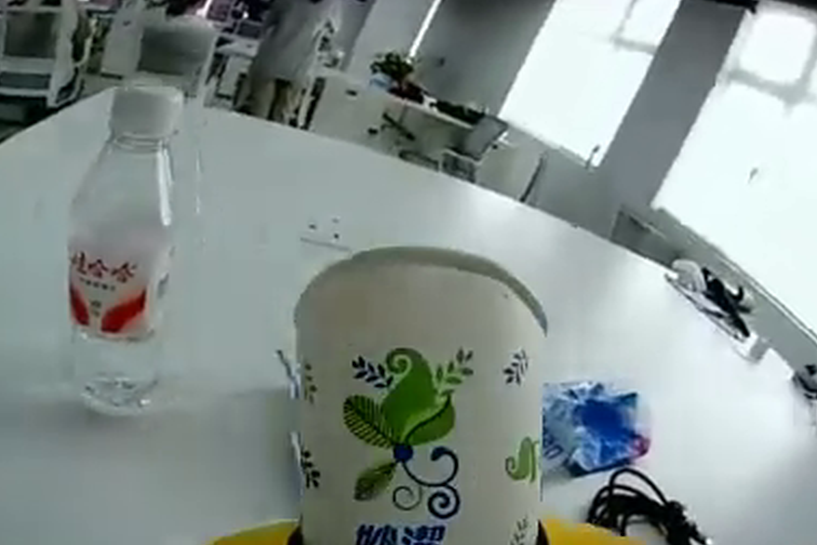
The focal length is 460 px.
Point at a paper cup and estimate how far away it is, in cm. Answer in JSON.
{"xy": [420, 340], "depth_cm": 9.3}
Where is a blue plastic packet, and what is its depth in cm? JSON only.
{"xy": [593, 431], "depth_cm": 40.0}
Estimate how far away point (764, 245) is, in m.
2.022
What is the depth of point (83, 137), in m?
0.511
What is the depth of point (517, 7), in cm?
454.2
